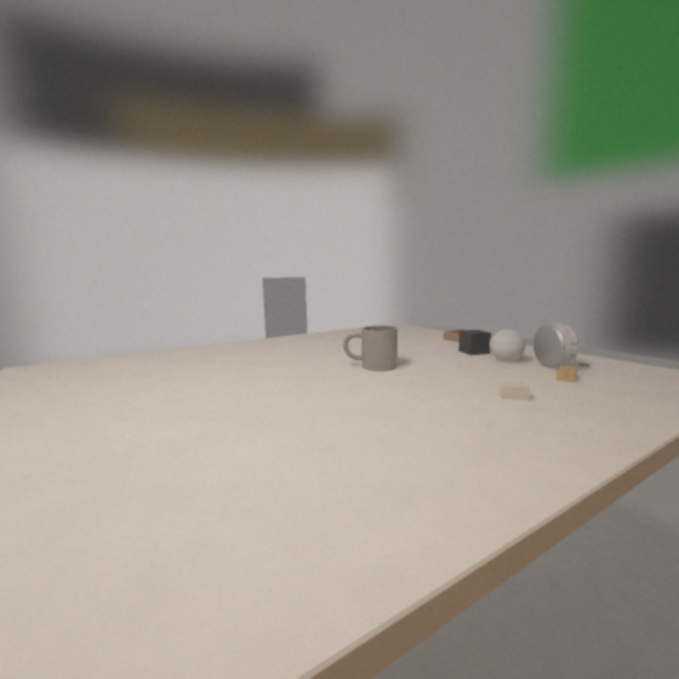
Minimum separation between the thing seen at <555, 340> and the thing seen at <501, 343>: 14 mm
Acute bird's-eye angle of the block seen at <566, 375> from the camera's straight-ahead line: 36 degrees
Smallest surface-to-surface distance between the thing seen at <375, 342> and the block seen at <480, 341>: 191 mm
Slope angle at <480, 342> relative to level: 90 degrees
